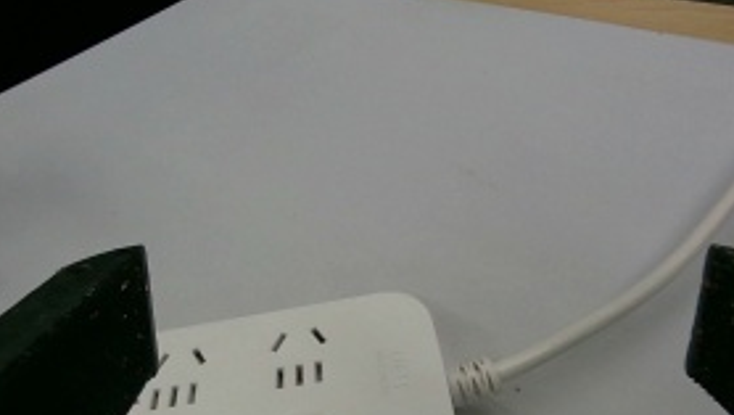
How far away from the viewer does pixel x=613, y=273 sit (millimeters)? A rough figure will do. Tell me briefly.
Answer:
I'd say 226 mm.
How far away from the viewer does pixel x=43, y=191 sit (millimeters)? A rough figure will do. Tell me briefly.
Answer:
I'd say 338 mm.
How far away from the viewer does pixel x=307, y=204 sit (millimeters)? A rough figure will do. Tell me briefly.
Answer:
I'd say 289 mm.
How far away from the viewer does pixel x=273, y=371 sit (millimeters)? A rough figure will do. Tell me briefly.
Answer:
I'd say 183 mm.
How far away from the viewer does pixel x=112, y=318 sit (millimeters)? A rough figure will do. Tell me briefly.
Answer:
I'd say 80 mm.
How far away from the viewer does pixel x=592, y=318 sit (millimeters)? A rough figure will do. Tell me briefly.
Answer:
I'd say 193 mm.
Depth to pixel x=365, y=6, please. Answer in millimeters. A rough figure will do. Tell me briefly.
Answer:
The camera is 461 mm from pixel x=365, y=6.
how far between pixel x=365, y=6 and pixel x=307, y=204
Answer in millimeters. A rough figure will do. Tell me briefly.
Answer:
They're about 236 mm apart.
